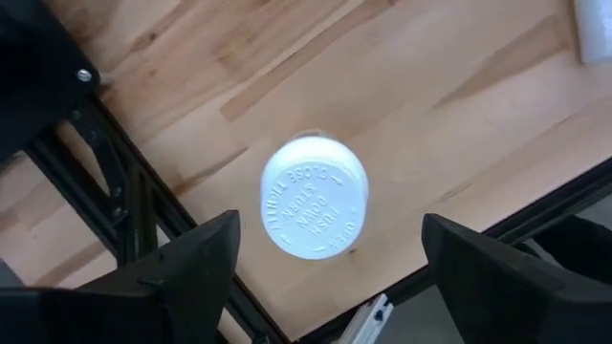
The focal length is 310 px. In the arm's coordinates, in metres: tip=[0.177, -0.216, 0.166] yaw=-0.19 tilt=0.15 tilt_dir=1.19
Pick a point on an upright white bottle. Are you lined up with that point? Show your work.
Upright white bottle: pixel (314, 210)
Spot straight below the gripper: (327, 198)
Error right in the picture: about -0.006 m
Error up in the picture: about -0.006 m
Picture right, in the arm's axes = (cos(yaw), sin(yaw)) = (cos(-0.19), sin(-0.19)) = (0.982, -0.189)
Picture up, in the arm's axes = (-sin(yaw), cos(yaw)) = (0.189, 0.982)
Move = error right * picture right + error up * picture up = -0.006 * (0.982, -0.189) + (-0.006) * (0.189, 0.982) = (-0.007, -0.005) m
Goal = tip + move = (0.177, -0.216) + (-0.007, -0.005) = (0.170, -0.221) m
Length of the move = sqrt((-0.007)^2 + (-0.005)^2) = 0.009 m
Lined up (within 0.02 m)? 0.009 < 0.02, so yes
